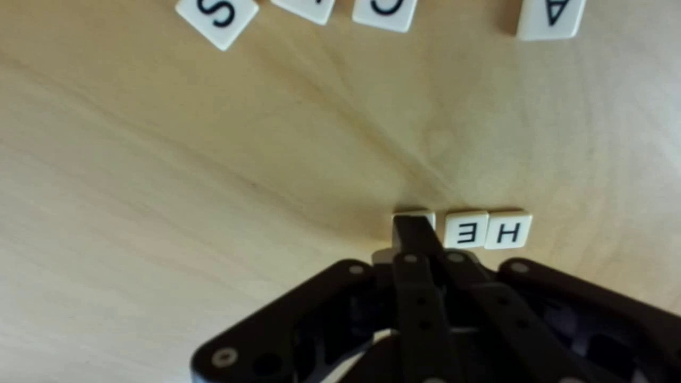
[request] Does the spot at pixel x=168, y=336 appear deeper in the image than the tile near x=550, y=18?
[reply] yes
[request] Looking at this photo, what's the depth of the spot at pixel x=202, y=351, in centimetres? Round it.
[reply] 9 centimetres
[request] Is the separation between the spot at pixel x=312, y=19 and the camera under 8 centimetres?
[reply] no
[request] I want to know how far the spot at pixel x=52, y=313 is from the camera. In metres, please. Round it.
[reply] 0.20 metres
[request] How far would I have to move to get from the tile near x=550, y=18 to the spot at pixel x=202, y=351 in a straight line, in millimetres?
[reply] 141 millimetres
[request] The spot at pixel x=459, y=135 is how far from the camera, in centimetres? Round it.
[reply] 15 centimetres
